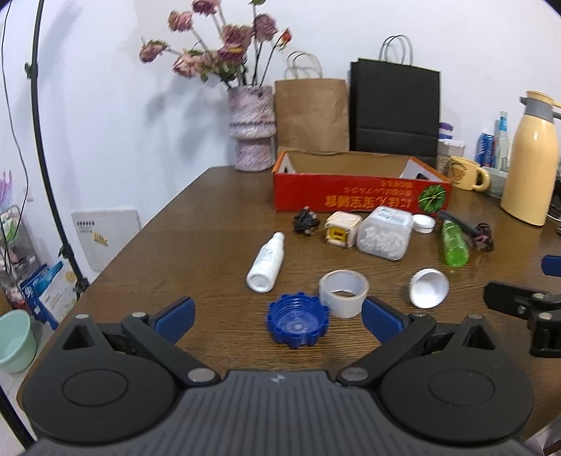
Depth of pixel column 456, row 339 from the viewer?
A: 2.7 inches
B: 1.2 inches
A: 2.7 inches
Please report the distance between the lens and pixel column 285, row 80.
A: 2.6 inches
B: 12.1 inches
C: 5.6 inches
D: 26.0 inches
D: 26.0 inches
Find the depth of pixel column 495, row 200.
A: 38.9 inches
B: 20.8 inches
B: 20.8 inches
